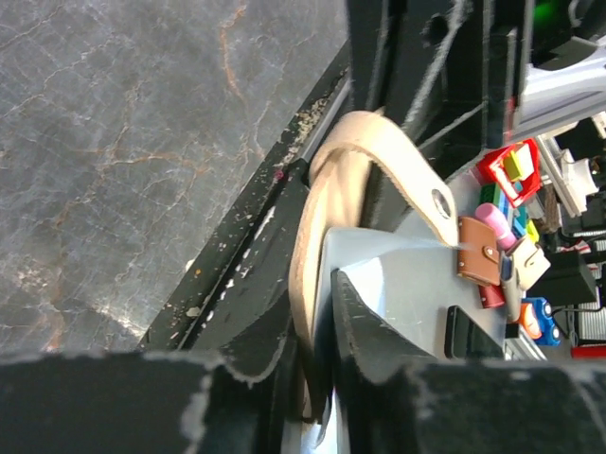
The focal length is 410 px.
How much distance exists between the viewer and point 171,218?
33.4cm

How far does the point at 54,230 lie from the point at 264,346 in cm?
24.9

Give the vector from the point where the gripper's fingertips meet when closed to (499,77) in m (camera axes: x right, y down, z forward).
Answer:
(0.073, -0.080, 0.012)

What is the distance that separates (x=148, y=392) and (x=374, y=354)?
51 millimetres

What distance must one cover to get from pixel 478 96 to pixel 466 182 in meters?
0.63

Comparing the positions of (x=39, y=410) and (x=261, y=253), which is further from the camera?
(x=261, y=253)

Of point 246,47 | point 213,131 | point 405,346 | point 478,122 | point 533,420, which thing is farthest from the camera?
point 246,47

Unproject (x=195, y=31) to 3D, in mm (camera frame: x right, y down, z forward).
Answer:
(-102, -187, 398)

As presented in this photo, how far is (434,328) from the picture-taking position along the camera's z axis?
55.2cm

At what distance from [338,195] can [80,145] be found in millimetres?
248

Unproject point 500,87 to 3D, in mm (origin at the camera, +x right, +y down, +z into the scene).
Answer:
(81, -57, 163)

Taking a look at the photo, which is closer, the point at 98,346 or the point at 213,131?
the point at 98,346

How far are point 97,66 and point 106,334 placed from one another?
7.93 inches

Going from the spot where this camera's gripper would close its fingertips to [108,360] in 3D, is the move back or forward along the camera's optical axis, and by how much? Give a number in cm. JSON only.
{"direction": "back", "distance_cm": 11.5}

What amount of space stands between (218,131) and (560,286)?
3040 mm

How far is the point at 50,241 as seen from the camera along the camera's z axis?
272 mm

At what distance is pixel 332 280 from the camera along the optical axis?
0.12 m

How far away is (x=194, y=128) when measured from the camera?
0.37 metres

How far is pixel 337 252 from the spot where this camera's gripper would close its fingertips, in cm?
2.8

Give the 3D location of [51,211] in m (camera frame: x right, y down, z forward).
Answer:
(-0.165, -0.010, 0.277)

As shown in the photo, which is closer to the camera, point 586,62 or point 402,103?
point 402,103

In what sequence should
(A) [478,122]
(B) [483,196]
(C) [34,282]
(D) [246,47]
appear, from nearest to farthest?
(A) [478,122], (C) [34,282], (D) [246,47], (B) [483,196]

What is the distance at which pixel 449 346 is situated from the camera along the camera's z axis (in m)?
0.55

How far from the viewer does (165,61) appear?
1.199ft

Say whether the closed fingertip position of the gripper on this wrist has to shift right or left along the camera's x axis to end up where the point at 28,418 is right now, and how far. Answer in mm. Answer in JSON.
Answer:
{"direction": "left", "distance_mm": 27}

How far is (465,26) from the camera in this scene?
0.15 m

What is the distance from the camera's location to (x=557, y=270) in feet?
9.07
